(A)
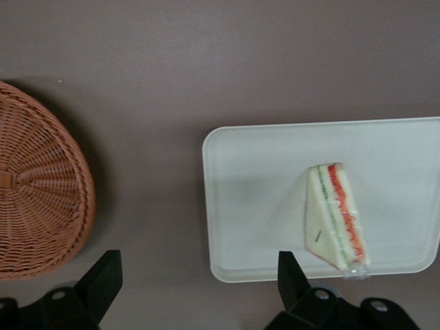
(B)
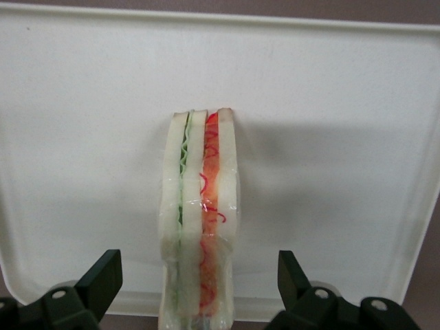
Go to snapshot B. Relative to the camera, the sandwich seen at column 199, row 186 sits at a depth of 0.158 m.
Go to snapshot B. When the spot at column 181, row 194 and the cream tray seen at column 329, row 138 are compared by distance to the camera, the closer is the spot at column 181, row 194.
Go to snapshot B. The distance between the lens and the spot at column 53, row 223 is 0.243 m.
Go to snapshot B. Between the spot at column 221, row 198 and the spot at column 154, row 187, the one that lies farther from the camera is the spot at column 154, row 187.
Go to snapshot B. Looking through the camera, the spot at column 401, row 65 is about 0.198 m away.
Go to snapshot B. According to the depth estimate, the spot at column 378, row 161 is 0.221 m from the camera.
